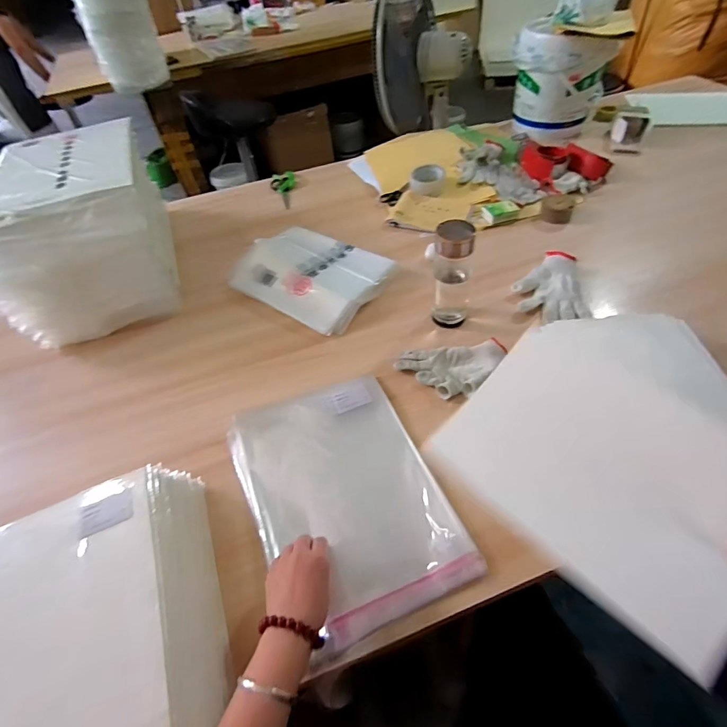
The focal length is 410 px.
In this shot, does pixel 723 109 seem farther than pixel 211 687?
Yes

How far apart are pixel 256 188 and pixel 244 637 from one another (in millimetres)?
1083

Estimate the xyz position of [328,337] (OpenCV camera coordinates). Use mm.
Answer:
(-65, -49, 777)

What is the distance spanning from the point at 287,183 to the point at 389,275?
536 mm

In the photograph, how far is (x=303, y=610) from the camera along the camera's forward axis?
1.354 ft

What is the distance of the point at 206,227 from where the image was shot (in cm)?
106.9

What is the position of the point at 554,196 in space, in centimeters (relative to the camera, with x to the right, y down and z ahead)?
(44.3, -38.8, 95.7)

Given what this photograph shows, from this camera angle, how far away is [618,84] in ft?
6.223

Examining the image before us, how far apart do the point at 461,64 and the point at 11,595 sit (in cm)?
155.4

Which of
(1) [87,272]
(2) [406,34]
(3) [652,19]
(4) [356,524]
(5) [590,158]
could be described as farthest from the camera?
(3) [652,19]

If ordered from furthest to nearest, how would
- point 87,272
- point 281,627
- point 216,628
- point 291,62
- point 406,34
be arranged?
point 291,62 > point 406,34 > point 87,272 > point 216,628 > point 281,627

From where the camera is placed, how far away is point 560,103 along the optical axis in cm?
113.9

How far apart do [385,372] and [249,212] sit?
67.8 centimetres

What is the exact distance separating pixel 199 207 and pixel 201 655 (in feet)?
3.374

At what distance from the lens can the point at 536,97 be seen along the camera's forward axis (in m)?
1.168

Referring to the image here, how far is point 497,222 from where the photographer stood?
37.84 inches

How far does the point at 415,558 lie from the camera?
527 millimetres

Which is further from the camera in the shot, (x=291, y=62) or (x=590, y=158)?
(x=291, y=62)

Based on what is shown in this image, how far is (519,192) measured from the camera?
1.045m

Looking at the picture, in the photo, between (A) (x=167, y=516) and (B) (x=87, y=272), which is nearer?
(A) (x=167, y=516)

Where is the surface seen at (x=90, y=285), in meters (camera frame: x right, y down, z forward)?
(-0.512, -0.146, 0.772)

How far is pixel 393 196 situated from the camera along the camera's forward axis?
3.506ft

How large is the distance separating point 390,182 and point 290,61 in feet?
4.811
